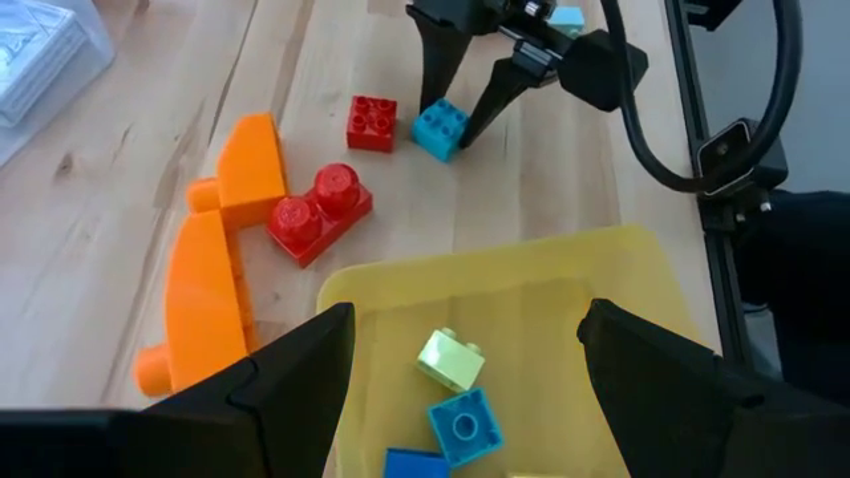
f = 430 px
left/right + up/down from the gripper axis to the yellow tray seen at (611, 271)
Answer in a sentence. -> Go 0.113 m to the right and 0.062 m down.
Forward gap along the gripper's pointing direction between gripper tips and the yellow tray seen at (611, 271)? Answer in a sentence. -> I'd say 0.172 m.
